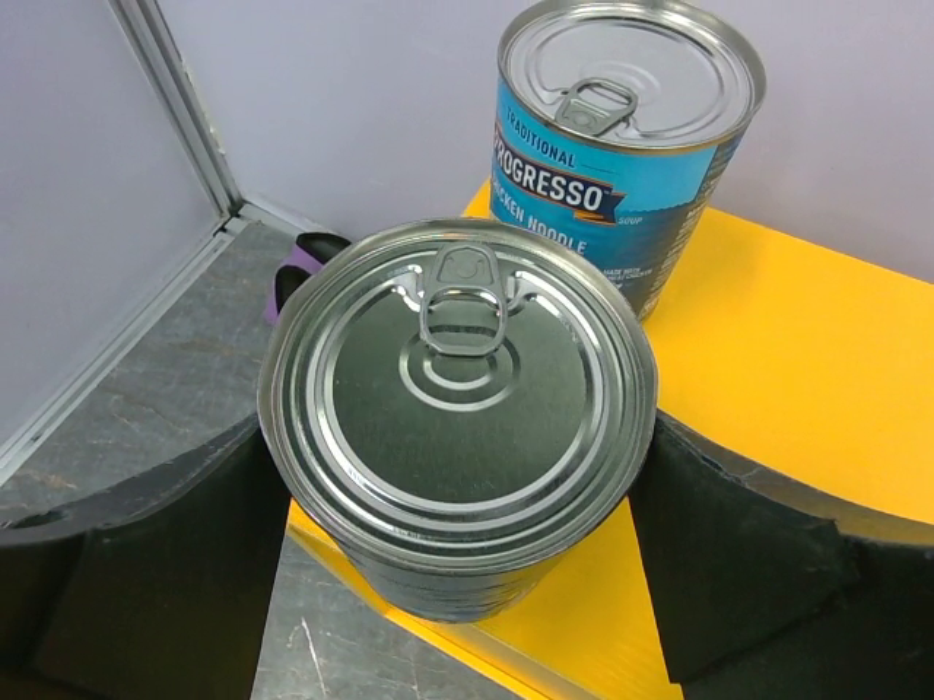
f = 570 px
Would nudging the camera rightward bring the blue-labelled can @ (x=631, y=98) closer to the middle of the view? yes
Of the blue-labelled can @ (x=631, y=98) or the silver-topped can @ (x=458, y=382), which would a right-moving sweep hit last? the blue-labelled can
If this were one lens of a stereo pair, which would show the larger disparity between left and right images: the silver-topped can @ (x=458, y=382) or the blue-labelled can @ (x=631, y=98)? the silver-topped can
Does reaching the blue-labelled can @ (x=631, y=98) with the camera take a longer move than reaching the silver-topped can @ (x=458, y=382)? yes
